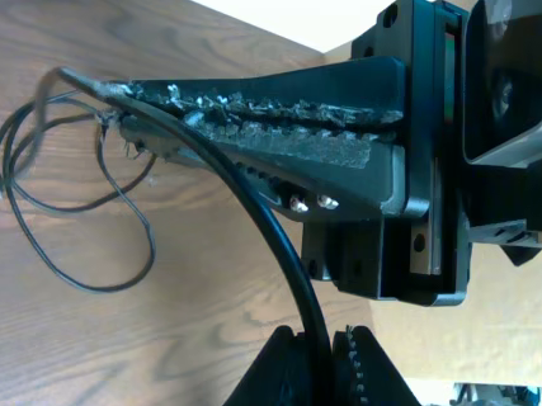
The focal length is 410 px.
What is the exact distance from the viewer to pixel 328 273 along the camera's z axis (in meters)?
0.15

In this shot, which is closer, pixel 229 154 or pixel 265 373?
pixel 265 373

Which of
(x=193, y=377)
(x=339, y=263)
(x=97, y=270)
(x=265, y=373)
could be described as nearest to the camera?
(x=265, y=373)

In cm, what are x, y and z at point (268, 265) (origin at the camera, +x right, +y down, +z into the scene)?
(-0.2, 11.3, 74.9)

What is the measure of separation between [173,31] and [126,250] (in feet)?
1.17

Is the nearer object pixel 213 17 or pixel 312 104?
pixel 312 104

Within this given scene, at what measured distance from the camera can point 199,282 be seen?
63.3 cm

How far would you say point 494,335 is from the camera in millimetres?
806

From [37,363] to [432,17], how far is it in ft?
1.65

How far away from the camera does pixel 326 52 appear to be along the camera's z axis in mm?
1014

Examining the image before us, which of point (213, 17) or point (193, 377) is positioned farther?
point (213, 17)

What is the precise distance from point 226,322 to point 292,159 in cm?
58.2

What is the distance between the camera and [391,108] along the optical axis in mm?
115

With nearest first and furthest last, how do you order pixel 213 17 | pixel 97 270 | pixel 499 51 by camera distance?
pixel 499 51 < pixel 97 270 < pixel 213 17

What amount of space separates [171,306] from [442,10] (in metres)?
0.54

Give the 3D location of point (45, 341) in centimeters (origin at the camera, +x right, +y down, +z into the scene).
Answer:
(-24.0, 14.9, 47.3)

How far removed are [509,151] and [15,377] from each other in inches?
20.08

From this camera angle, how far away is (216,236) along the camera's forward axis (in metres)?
0.67

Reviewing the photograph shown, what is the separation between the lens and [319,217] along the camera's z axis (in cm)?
15.5

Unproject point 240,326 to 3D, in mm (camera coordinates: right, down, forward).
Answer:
(-47, 199, 674)

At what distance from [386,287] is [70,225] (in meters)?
0.46

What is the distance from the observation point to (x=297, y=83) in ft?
0.38

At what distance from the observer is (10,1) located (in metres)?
0.51
